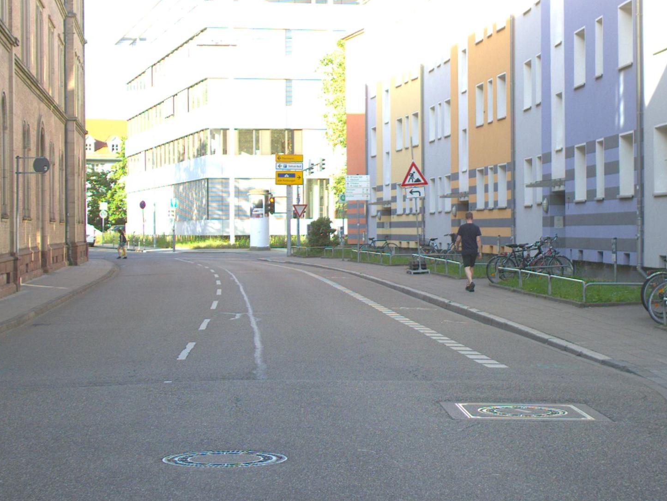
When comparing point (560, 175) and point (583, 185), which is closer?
point (583, 185)

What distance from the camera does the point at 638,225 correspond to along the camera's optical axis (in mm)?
33728

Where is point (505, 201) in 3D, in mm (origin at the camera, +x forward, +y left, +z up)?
(51134, -5552, 1560)

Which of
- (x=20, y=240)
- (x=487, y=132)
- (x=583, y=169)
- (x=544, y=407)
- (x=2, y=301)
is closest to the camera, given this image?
(x=544, y=407)

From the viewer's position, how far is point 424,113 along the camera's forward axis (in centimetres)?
6591

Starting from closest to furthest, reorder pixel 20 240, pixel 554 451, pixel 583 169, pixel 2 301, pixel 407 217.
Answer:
pixel 554 451, pixel 2 301, pixel 20 240, pixel 583 169, pixel 407 217

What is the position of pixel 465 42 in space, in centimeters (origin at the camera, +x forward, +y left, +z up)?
(5735, -481, 749)

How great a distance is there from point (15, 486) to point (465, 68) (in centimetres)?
4986

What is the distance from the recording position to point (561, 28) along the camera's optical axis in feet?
138

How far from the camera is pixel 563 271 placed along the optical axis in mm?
37682

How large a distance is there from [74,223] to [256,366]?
44.2 meters

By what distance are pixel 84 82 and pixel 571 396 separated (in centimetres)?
5197

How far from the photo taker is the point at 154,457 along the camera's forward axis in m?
10.2

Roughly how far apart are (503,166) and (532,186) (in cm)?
455

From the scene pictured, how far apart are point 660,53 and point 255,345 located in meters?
14.8

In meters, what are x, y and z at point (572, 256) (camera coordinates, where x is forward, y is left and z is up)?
(37.90, -5.71, -0.14)

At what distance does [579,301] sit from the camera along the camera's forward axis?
29144 millimetres

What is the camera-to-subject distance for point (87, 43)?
2523 inches

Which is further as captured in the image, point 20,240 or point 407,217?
point 407,217

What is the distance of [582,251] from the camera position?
39.5 meters

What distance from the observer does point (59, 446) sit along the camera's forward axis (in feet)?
35.2

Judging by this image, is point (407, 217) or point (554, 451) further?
point (407, 217)

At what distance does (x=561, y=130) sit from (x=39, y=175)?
591 inches
